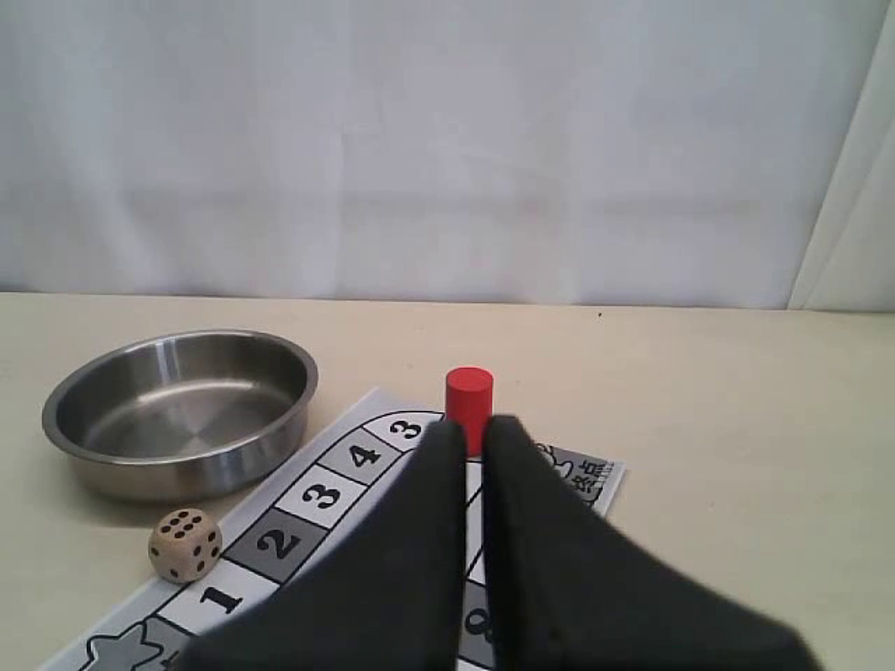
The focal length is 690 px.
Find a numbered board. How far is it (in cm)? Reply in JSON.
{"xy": [330, 482], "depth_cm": 46.0}
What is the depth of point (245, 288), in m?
0.73
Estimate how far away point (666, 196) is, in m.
0.67
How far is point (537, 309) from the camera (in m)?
0.71
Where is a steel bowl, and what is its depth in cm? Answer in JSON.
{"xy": [178, 418], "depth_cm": 51.9}
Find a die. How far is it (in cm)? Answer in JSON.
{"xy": [185, 541], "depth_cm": 37.1}
